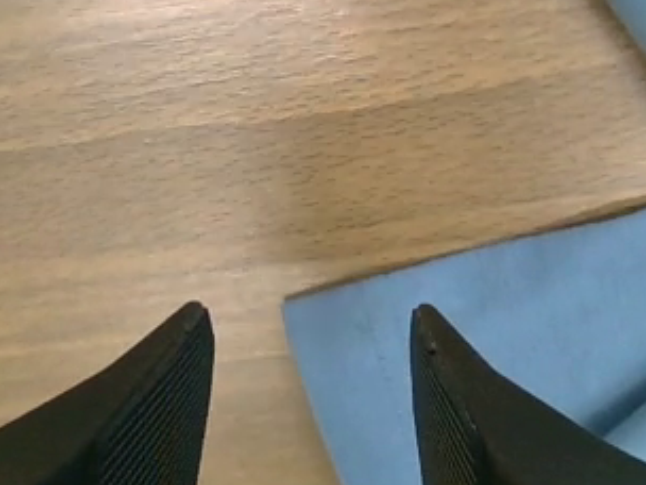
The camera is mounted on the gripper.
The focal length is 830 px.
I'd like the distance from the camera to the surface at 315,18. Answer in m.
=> 0.175
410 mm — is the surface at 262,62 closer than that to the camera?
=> yes
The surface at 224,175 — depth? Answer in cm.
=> 18.8
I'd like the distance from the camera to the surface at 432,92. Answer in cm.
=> 17.7
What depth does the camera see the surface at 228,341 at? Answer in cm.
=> 20.1
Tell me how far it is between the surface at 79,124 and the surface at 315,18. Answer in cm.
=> 5.9
